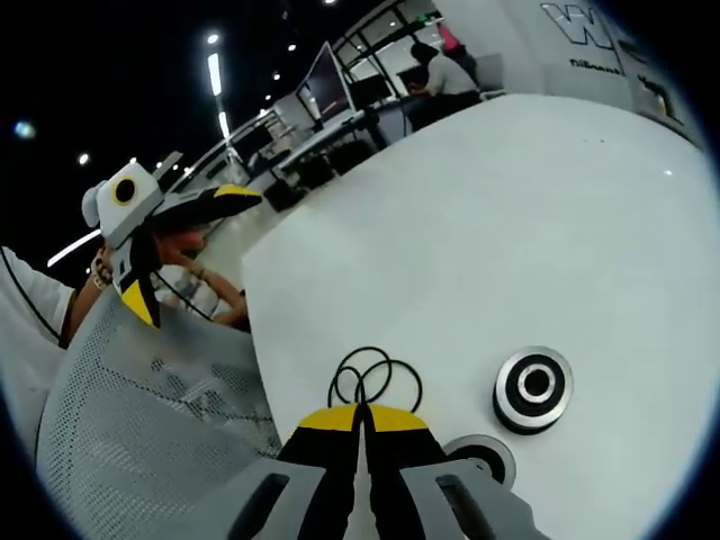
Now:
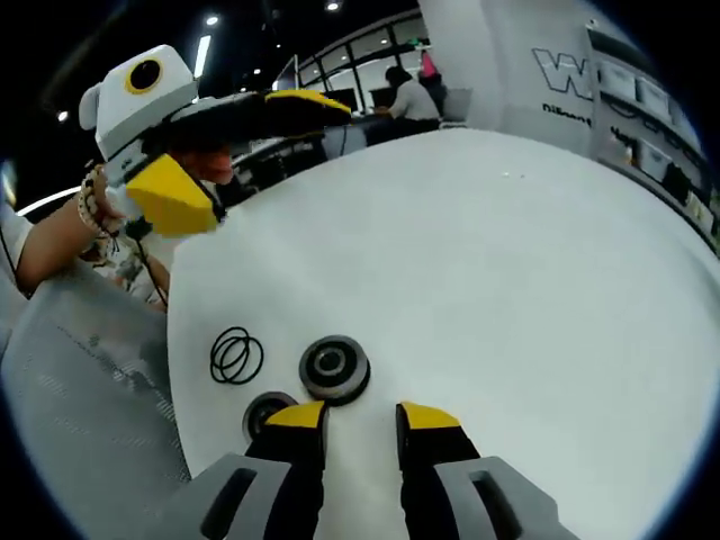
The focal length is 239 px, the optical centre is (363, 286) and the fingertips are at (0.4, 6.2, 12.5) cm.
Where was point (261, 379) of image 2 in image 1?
[426, 415]
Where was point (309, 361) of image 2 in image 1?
[510, 385]
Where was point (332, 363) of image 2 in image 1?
[540, 385]
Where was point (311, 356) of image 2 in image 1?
[510, 377]
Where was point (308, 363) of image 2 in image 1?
[508, 388]
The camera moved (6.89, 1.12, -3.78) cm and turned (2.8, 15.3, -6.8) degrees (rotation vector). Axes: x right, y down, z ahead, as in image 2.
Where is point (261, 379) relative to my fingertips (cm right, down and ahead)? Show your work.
Same point in image 1: (426, 415)
Lens distortion: too large to triangulate
Depth ≈ 15.3 cm
Right of the camera ≈ -7.4 cm
Down from the camera ≈ 6.8 cm
From the fingertips = (right, down, depth) - fingertips = (-7.4, 6.8, 15.3) - (0.4, 6.2, 12.5) = (-7.8, 0.6, 2.8) cm
Between the fingers? no
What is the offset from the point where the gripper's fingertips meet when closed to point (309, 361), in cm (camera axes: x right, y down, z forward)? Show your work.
Same point in image 1: (510, 385)
Lens distortion: too large to triangulate
Depth ≈ 13.6 cm
Right of the camera ≈ -3.2 cm
Down from the camera ≈ 4.5 cm
From the fingertips = (right, down, depth) - fingertips = (-3.2, 4.5, 13.6) - (0.4, 6.2, 12.5) = (-3.6, -1.7, 1.1) cm
Between the fingers? maybe
